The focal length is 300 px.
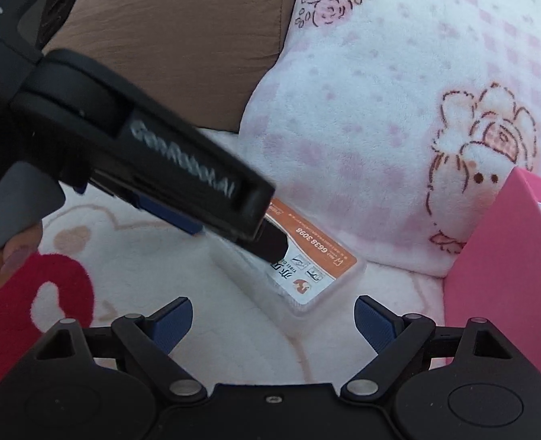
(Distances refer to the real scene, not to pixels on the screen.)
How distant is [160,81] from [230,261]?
21.2 cm

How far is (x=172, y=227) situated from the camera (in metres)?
0.21

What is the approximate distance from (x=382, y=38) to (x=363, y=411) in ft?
0.73

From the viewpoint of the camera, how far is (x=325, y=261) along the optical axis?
16.4cm

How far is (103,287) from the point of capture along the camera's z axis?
173 millimetres

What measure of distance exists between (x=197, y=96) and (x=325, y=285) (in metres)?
0.23

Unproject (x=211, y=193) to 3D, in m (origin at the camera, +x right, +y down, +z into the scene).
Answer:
(-0.016, -0.007, 0.081)

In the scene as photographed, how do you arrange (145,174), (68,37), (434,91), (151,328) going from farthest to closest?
(68,37) > (434,91) > (151,328) > (145,174)

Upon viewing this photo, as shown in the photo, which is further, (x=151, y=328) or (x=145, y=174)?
(x=151, y=328)

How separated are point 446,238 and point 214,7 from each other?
27.6 centimetres

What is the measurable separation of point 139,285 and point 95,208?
90 millimetres

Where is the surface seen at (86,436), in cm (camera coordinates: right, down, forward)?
(-3.2, 3.7, 3.4)

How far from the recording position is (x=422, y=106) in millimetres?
173

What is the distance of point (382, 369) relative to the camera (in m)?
0.06

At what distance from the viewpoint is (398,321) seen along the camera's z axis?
0.10 m

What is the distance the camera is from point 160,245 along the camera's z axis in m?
0.20

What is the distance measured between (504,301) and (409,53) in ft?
0.56

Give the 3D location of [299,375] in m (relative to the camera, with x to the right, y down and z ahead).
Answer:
(0.016, 0.084, 0.147)

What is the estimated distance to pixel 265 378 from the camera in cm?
14.4

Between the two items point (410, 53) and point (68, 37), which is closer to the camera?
point (410, 53)

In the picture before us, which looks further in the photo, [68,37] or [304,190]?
[68,37]

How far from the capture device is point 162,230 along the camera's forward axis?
0.21m

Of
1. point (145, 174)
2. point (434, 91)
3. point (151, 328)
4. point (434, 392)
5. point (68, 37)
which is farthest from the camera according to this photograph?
point (68, 37)
